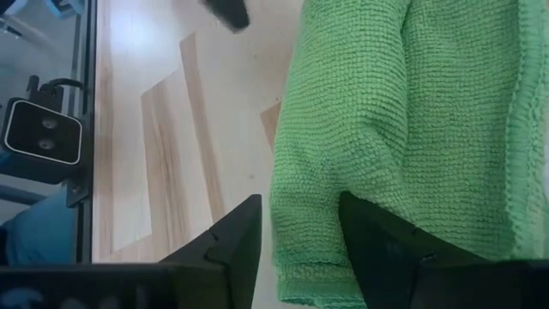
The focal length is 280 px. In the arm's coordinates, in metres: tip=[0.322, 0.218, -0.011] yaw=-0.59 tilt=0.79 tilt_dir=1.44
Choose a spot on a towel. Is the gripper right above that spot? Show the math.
Towel: at (300, 257)
Spot straight below the gripper: (303, 203)
Gap right in the picture ≈ -0.002 m
Gap up in the picture ≈ -0.021 m
Picture right, in the arm's axes = (cos(yaw), sin(yaw)) = (cos(-0.59), sin(-0.59)) = (0.831, -0.556)
Picture up, in the arm's axes = (-sin(yaw), cos(yaw)) = (0.556, 0.831)
Move = gap right × picture right + gap up × picture up = -0.002 × (0.831, -0.556) + (-0.021) × (0.556, 0.831) = (-0.013, -0.016) m
Target = tip + move = (0.322, 0.218) + (-0.013, -0.016) = (0.309, 0.202) m
Distance to move = √((-0.013)² + (-0.016)²) = 0.021 m
Lined up (within 0.02 m)? 0.021 ≥ 0.02, so no
